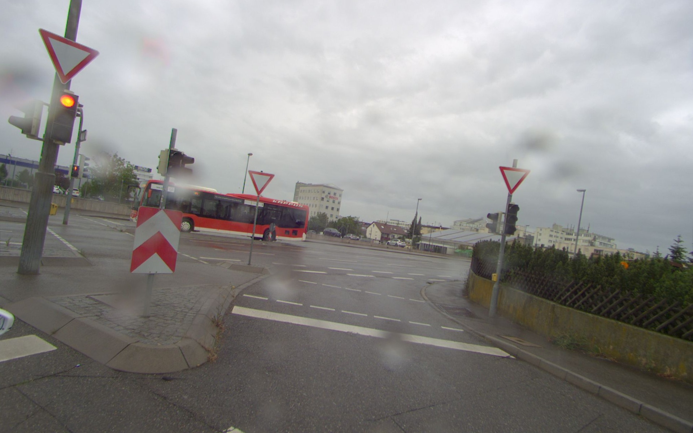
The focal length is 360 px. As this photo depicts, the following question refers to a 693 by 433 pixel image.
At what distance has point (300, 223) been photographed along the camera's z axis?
28293mm

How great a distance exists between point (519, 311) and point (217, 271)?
324 inches

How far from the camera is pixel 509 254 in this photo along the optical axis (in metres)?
11.0

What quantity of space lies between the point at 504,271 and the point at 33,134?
11.6m

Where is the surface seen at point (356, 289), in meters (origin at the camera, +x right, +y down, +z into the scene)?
(0.27, 1.96, 11.45)

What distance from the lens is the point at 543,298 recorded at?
862 cm

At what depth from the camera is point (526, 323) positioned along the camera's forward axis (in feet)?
29.3

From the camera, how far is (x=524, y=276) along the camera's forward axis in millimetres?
9557

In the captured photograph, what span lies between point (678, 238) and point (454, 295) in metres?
31.3

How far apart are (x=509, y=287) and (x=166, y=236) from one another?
30.0ft

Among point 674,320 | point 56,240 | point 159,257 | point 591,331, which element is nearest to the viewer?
point 159,257

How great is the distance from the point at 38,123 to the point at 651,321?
11174 millimetres

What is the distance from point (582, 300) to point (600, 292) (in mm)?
364

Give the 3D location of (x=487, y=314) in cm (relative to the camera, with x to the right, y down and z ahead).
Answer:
(401, 244, 1024)

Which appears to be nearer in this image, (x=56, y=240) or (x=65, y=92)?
(x=65, y=92)

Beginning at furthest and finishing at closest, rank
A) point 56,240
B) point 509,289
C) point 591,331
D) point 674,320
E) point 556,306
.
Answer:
point 56,240
point 509,289
point 556,306
point 591,331
point 674,320

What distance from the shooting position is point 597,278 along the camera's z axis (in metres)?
7.17

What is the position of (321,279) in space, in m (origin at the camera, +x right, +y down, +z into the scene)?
(-0.93, 1.75, 12.19)

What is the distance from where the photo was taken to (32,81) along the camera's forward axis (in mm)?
5887

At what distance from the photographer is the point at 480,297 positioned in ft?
39.3

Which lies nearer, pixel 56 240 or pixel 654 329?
pixel 654 329

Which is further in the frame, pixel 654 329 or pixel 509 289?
pixel 509 289

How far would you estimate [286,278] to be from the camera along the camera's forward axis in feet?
35.6
